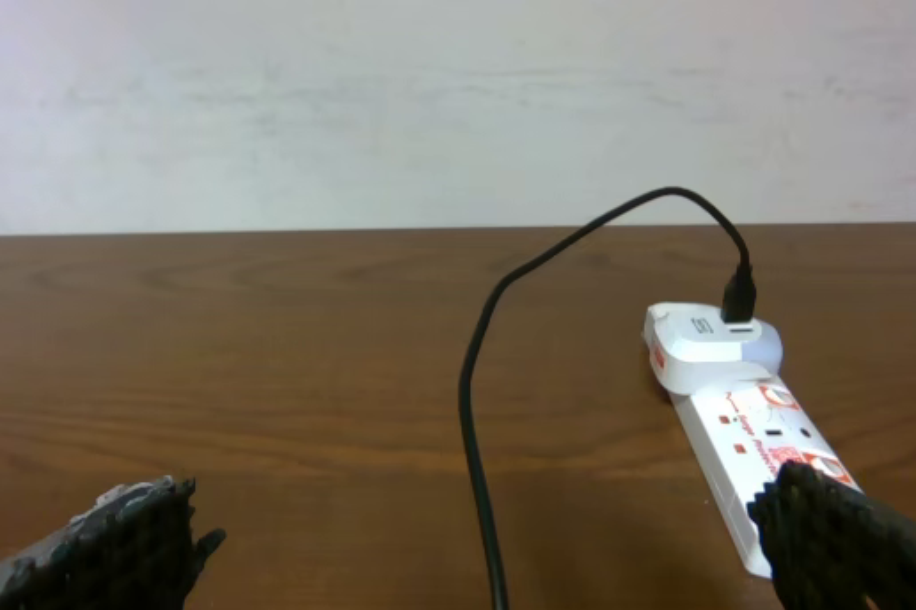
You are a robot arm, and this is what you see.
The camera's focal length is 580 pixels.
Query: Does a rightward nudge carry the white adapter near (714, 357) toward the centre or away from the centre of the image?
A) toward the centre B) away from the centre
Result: B
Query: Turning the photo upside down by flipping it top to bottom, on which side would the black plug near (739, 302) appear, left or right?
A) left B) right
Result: B
